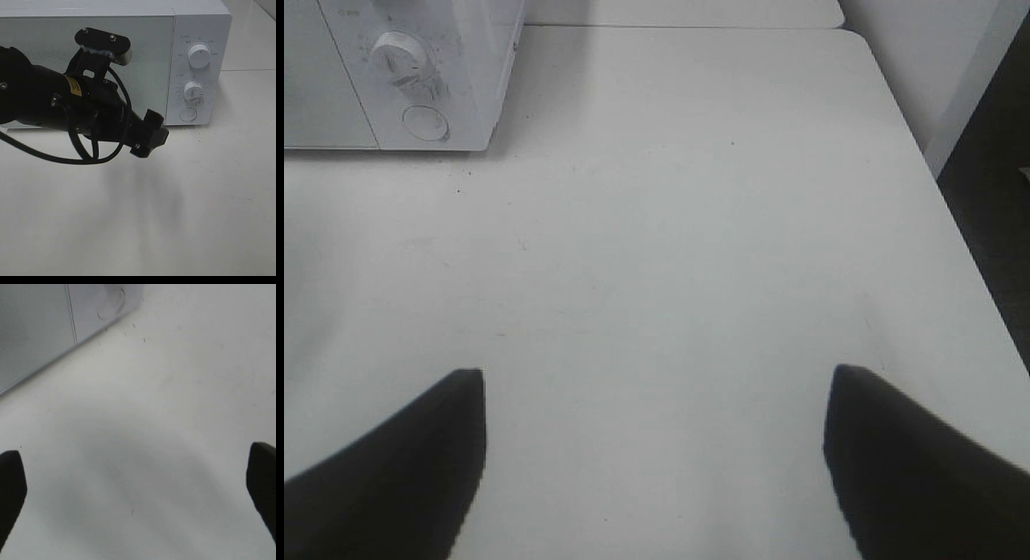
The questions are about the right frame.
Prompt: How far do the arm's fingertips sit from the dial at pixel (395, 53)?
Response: 40 cm

